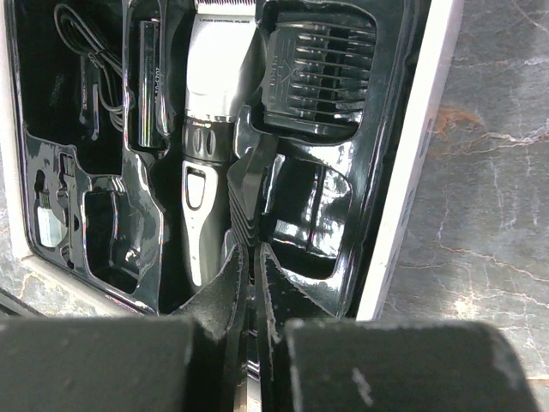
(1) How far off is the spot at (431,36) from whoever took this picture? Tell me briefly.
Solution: 11.9 centimetres.
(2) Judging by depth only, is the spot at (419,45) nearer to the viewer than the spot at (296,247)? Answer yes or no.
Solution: Yes.
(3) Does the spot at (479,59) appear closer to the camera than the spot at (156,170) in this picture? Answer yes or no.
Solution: Yes.
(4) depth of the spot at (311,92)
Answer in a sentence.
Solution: The spot at (311,92) sits about 15.5 centimetres away.
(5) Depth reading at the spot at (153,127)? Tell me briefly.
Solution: About 20.2 centimetres.
